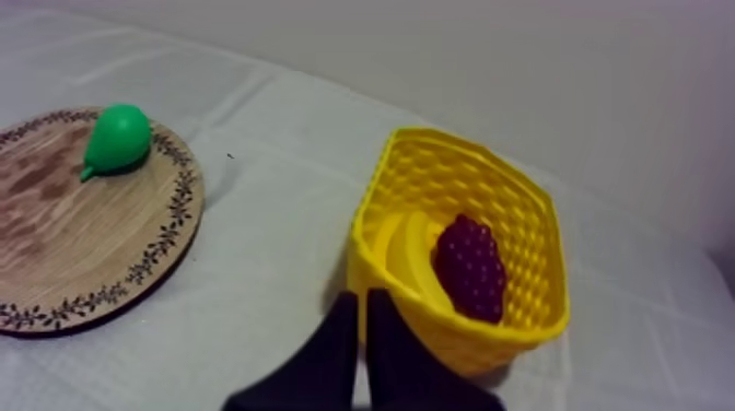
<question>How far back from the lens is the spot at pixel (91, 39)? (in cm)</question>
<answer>55.3 cm</answer>
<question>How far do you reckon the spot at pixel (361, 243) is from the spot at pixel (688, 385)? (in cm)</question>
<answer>48.2 cm</answer>
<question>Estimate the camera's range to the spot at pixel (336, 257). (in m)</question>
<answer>0.401 m</answer>
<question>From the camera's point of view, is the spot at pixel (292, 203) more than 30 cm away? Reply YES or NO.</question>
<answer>YES</answer>
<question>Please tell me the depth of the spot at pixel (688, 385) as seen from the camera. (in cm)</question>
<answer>41.1 cm</answer>
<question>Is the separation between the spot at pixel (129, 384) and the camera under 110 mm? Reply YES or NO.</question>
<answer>NO</answer>
